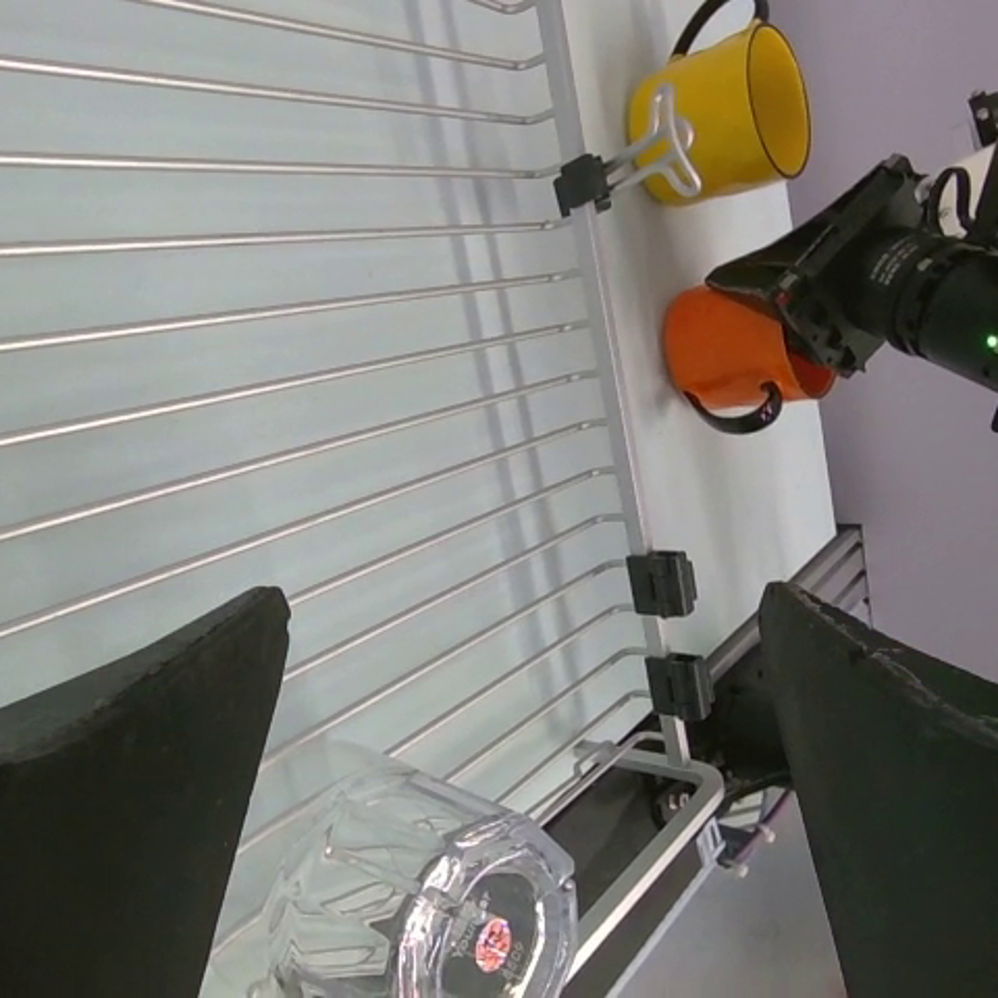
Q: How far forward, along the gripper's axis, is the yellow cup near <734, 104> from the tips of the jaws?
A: About 38 cm, forward only.
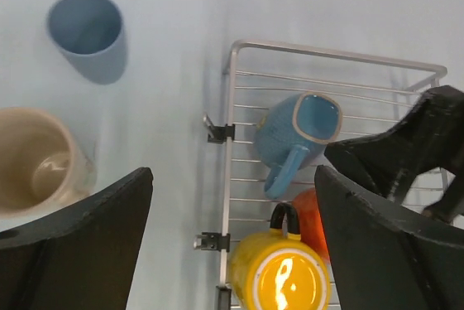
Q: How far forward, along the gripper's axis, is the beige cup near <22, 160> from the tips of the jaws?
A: About 11 cm, forward only.
